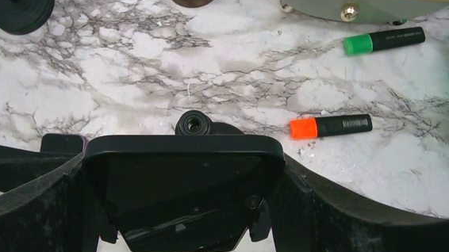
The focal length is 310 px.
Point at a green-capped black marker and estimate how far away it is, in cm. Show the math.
Position in the image: (381, 41)
Opposite edges: (344, 47), (424, 33)
Span in pixels = √((424 − 344)² + (47 − 33)²) = 81 px
Actual span ≈ 10.8 cm
Depth = focal length × actual span ÷ span in pixels = 310 × 10.8 ÷ 81 = 41.3 cm
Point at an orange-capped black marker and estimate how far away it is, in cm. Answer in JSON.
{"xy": [330, 127], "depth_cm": 41.1}
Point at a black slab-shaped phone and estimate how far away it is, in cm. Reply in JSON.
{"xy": [179, 194], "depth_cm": 12.5}
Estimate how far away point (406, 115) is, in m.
0.417
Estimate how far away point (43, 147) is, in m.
0.466
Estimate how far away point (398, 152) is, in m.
0.409
